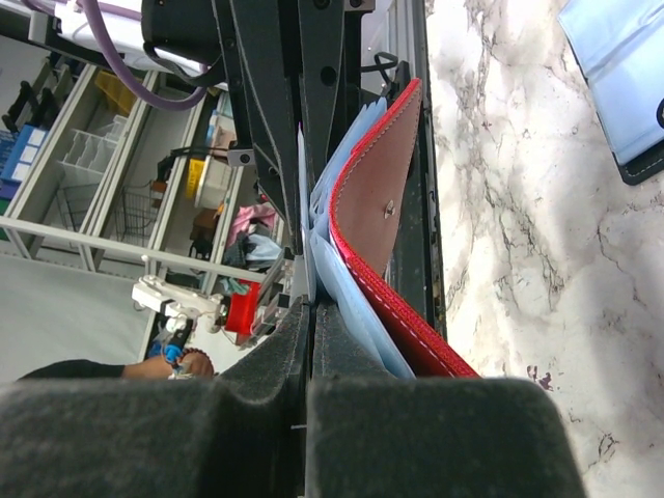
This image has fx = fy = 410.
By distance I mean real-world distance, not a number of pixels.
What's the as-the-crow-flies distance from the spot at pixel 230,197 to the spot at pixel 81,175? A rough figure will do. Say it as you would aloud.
Seven hundred eighty-nine millimetres.
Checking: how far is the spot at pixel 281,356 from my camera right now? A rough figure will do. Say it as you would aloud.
Ninety millimetres.
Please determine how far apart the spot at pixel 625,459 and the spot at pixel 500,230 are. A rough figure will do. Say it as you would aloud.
One hundred sixty-five millimetres.
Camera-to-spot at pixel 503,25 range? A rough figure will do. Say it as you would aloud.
Three hundred sixty-five millimetres.
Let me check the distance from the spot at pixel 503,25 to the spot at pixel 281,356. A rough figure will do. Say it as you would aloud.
Three hundred ninety-three millimetres.
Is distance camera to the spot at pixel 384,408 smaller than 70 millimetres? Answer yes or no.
Yes.
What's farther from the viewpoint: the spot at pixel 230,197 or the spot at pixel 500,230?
The spot at pixel 230,197.
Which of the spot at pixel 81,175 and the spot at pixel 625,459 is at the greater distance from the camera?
The spot at pixel 81,175.
